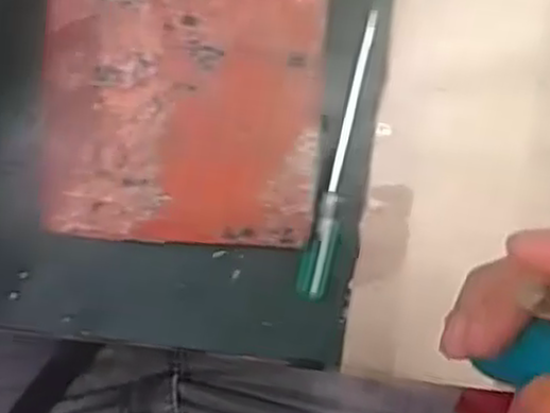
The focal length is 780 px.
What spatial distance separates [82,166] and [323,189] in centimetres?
12.5

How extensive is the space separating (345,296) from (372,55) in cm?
12.5

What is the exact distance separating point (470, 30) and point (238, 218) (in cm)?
15.6

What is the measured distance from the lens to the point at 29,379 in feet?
1.812

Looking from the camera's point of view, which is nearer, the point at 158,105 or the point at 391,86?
the point at 158,105

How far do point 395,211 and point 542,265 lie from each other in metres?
0.184

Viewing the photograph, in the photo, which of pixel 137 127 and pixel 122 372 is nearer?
pixel 137 127

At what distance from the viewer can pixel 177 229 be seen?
14.78 inches

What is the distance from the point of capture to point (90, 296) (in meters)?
0.413

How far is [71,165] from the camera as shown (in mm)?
365

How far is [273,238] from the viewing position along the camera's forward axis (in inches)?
14.96

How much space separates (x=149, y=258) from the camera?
16.34 inches

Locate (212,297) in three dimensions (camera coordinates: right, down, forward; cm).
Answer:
(-3.3, 4.9, 41.5)

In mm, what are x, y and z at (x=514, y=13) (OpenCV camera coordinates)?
(119, -97, 422)

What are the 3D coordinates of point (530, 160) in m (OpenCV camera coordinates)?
(0.129, -0.023, 0.425)

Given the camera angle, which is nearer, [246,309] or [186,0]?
[186,0]

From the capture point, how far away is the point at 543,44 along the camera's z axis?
16.71 inches

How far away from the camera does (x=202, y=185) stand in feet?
1.234

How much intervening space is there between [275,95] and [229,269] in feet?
0.321

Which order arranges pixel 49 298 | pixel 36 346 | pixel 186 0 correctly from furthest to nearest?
pixel 36 346
pixel 49 298
pixel 186 0

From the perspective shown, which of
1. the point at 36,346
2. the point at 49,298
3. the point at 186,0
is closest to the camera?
the point at 186,0

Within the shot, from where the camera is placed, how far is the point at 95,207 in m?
0.367
